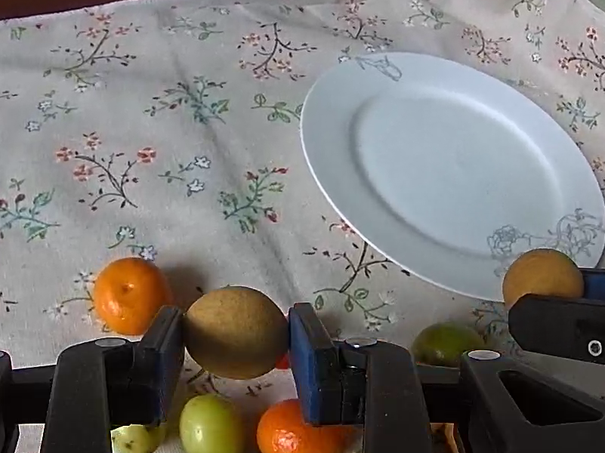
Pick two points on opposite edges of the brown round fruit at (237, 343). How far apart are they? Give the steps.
Actual span ≈ 2.5 cm
Opposite edges: (234, 286), (239, 380)
Span in pixels = √((239 - 234)² + (380 - 286)²) = 94 px
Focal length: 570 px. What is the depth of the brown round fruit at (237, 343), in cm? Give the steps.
Depth = focal length × actual span / span in pixels = 570 × 2.5 / 94 = 15.2 cm
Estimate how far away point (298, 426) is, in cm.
18.6
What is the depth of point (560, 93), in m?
0.413
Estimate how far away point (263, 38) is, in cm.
38.7
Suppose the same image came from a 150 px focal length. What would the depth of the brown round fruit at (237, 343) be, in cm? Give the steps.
Depth = focal length × actual span / span in pixels = 150 × 2.5 / 94 = 4.0 cm
